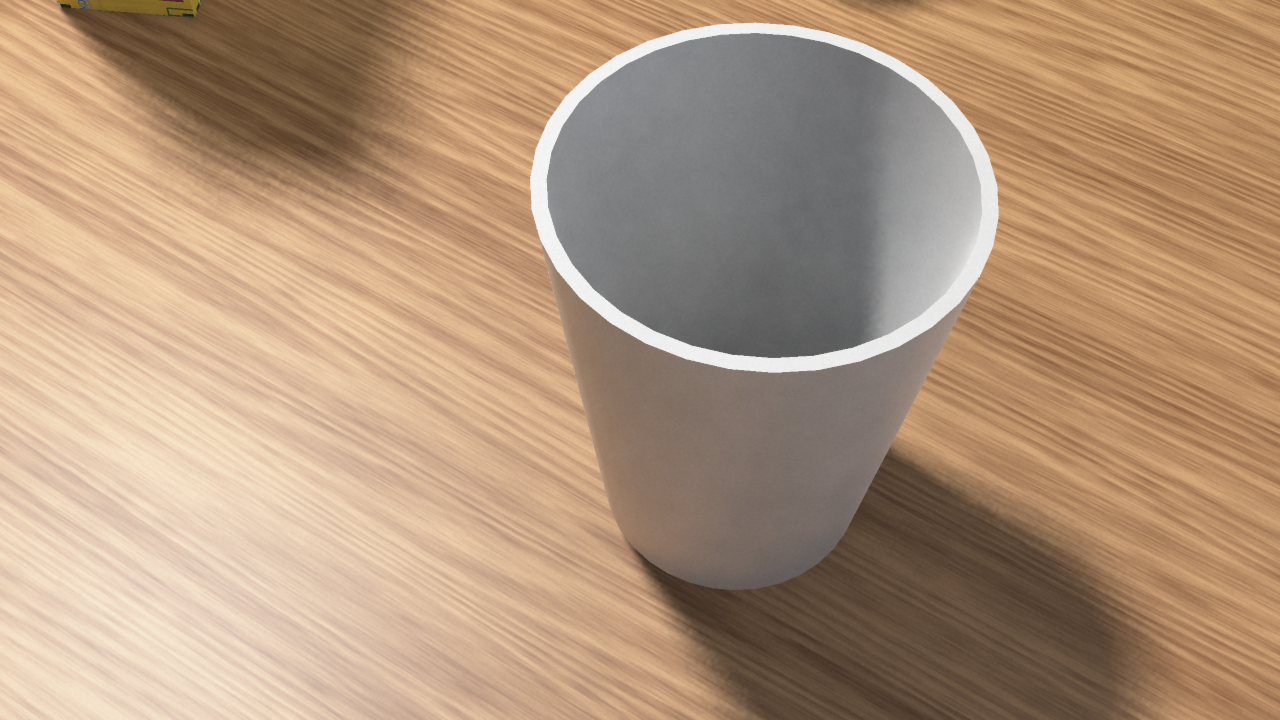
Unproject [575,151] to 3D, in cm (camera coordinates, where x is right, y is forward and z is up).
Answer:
(-1.3, 30.0, 4.1)

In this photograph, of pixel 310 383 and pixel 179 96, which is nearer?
pixel 310 383

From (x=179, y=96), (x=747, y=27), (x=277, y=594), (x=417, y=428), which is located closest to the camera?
(x=747, y=27)

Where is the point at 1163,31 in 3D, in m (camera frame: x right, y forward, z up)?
(0.156, 0.460, 0.098)

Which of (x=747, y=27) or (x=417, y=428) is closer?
(x=747, y=27)

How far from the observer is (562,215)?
0.977ft

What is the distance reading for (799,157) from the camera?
32.7 centimetres

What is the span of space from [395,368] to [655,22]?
14.3cm

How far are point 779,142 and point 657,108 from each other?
29 millimetres

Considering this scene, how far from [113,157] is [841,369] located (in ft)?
0.821

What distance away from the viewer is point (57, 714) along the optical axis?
33.1 cm

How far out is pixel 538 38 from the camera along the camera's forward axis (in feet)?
1.494

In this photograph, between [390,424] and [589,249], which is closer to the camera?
[589,249]

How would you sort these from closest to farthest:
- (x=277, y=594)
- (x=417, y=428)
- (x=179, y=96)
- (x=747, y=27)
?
(x=747, y=27), (x=277, y=594), (x=417, y=428), (x=179, y=96)

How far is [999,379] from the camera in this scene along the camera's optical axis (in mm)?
385

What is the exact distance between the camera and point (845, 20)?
0.461 metres

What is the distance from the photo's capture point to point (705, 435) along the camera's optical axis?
28.3cm

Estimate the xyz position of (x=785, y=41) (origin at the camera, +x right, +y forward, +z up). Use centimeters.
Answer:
(2.9, 30.8, 6.4)

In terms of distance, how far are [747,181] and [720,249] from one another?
2.0 centimetres

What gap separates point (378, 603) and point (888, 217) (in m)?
0.141

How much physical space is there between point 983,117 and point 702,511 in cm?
18.1

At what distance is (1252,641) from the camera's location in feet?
1.127

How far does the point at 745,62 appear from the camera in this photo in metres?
0.312
